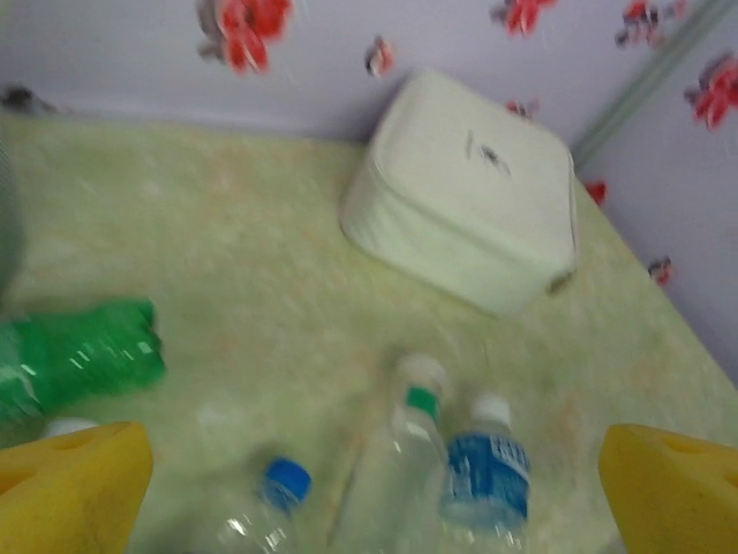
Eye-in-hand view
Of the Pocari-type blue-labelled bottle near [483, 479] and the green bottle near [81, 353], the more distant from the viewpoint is the Pocari-type blue-labelled bottle.
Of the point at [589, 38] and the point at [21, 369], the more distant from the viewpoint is the point at [589, 38].
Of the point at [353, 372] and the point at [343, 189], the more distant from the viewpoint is the point at [343, 189].
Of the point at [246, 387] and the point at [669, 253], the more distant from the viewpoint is the point at [669, 253].
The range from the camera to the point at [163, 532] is 269 mm.
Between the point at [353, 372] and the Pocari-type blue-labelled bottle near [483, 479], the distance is 133 mm.
